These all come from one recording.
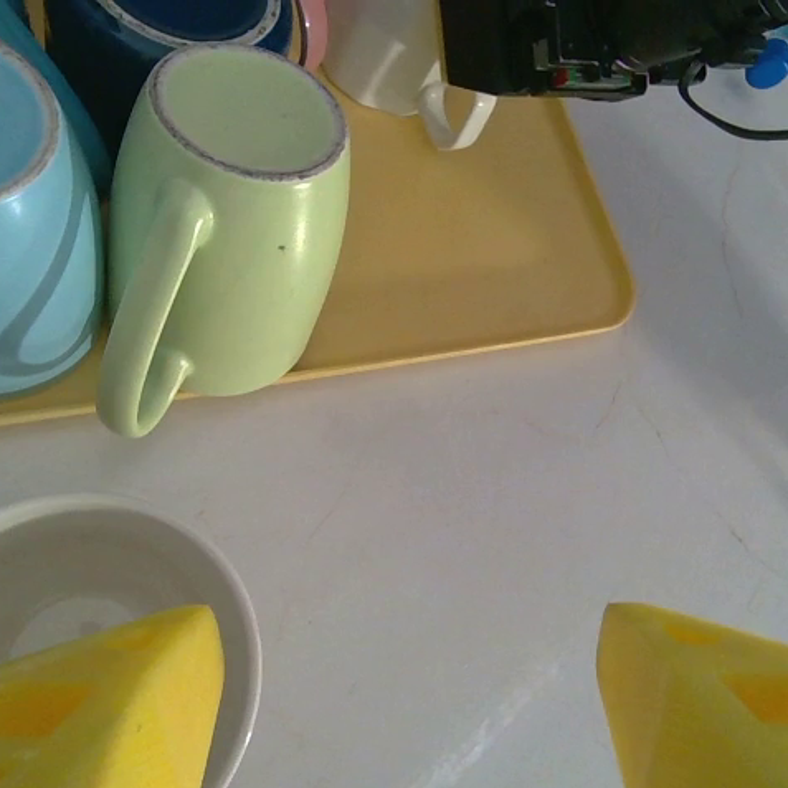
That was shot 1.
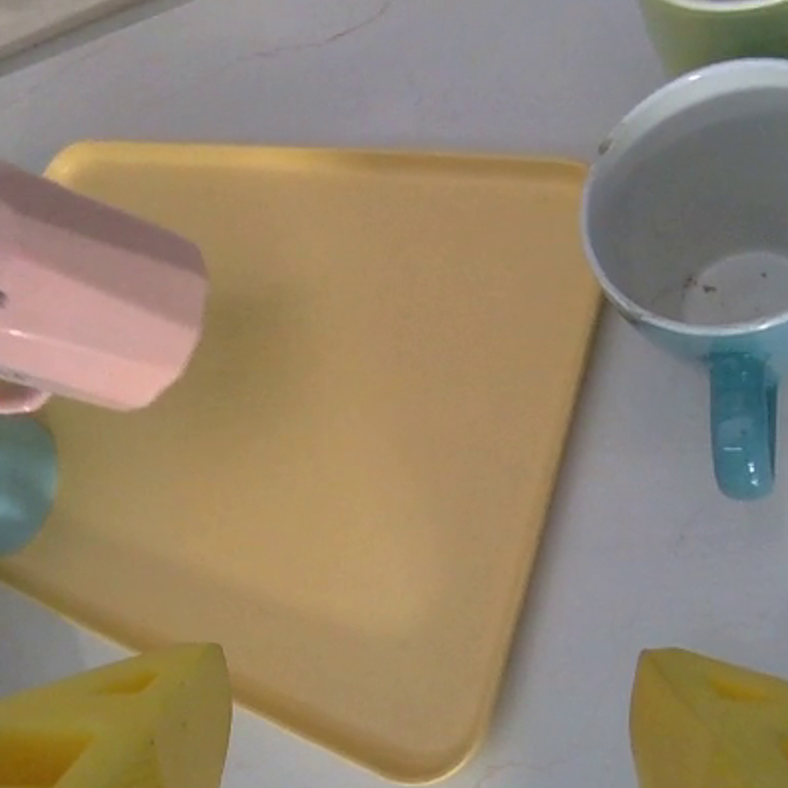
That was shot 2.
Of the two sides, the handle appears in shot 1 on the left.
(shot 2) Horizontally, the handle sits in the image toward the right.
